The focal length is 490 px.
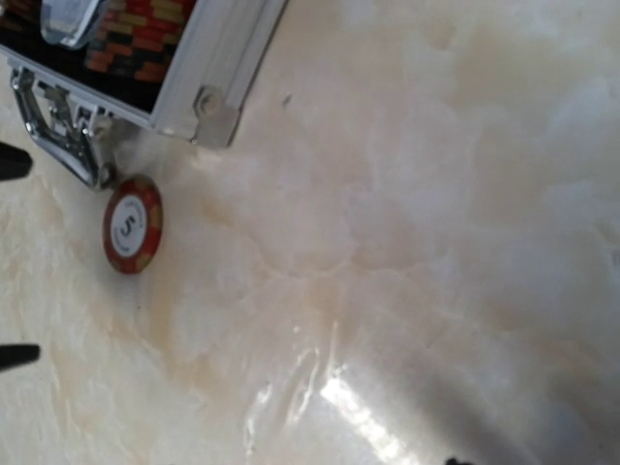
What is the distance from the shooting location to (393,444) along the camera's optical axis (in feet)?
0.42

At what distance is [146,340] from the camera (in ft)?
0.63

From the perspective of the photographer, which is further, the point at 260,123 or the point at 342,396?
the point at 260,123

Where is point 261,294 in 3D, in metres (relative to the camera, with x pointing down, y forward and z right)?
(0.020, 0.158, -0.016)

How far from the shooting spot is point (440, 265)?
125 millimetres

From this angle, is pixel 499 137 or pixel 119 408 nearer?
pixel 499 137

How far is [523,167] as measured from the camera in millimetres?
115

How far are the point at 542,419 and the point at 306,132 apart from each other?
0.10 meters

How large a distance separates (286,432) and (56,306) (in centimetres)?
15.4

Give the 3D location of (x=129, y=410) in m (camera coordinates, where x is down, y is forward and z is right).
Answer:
(0.075, 0.194, -0.076)

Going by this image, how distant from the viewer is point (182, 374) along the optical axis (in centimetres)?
17.6

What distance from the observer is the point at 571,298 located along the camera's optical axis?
0.346 feet

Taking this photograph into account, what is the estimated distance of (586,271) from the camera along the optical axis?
10.4cm

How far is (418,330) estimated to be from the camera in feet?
0.41

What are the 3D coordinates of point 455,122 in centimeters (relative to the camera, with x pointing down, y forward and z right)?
(-2.9, 12.6, 3.8)

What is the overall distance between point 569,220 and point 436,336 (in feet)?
0.14

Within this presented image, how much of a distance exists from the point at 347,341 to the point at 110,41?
12.1cm

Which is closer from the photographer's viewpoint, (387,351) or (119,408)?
(387,351)

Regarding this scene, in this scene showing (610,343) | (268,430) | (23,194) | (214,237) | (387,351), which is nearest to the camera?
(610,343)

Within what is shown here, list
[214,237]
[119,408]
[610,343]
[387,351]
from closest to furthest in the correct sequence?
[610,343] → [387,351] → [214,237] → [119,408]

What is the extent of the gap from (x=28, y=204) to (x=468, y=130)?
0.25 meters

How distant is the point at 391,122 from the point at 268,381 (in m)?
0.09

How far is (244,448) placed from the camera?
6.16 inches
